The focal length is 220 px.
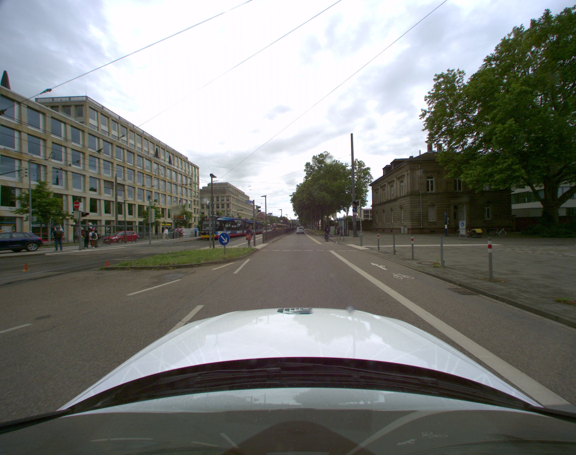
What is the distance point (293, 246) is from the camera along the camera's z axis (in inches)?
632

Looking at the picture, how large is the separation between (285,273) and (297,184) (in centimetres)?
5109

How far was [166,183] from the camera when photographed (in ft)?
192

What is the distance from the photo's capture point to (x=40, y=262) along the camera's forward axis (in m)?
11.3

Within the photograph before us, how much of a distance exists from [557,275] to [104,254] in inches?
823

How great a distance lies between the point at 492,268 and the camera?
6766 millimetres

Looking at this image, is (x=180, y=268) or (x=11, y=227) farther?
(x=11, y=227)

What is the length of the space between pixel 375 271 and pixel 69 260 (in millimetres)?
15240

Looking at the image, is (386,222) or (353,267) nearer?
(353,267)

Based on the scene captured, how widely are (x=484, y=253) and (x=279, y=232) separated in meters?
24.6

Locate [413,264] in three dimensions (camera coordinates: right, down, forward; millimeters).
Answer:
(4600, 1428, 8159)

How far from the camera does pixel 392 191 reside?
117ft

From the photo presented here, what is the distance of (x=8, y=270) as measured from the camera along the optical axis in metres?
8.85

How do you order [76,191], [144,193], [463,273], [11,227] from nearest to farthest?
[463,273] → [11,227] → [76,191] → [144,193]

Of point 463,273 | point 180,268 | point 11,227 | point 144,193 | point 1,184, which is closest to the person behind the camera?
point 463,273

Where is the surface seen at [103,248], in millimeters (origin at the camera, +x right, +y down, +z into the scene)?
(-16606, 1911, 19025)

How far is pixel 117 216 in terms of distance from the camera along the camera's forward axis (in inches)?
1449

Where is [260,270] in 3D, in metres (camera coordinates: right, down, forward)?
(-1.11, 1.53, 7.62)

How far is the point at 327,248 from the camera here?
49.1ft

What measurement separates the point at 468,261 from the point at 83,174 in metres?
51.2

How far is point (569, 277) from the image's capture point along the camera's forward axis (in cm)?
547

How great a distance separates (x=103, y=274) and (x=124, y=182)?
48021 mm

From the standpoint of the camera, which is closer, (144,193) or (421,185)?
(421,185)
